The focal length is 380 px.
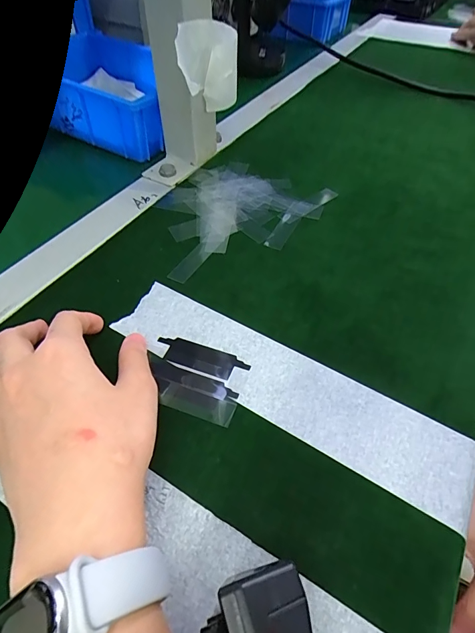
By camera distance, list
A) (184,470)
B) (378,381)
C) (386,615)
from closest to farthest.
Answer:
(386,615) → (184,470) → (378,381)

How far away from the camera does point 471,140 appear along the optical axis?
46.8 centimetres

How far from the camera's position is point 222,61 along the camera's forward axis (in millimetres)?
329

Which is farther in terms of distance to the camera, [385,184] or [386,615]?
[385,184]

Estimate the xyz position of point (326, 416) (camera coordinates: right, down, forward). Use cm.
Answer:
(5.1, 5.8, 21.8)

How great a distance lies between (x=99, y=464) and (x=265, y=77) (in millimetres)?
650

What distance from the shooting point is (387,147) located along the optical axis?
453mm

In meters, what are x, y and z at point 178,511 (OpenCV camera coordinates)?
(-0.029, 0.097, 0.187)

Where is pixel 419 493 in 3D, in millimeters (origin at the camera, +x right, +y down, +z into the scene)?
(92, 90, 190)

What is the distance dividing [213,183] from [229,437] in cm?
26.4

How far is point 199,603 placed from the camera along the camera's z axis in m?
0.163

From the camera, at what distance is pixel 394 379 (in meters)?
0.233

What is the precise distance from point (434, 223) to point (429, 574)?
0.278 m

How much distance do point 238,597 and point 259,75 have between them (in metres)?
0.689

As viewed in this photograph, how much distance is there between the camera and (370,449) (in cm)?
20.5

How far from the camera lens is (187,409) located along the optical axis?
0.221 metres

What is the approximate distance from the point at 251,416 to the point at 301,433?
0.029m

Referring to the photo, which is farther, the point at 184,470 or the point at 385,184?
the point at 385,184

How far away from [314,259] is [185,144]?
0.629 feet

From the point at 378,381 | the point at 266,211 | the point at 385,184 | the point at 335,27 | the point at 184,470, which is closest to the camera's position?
the point at 184,470

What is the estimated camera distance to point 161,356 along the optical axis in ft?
0.808

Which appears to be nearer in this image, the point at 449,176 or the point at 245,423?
the point at 245,423

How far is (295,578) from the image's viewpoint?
13.8 centimetres
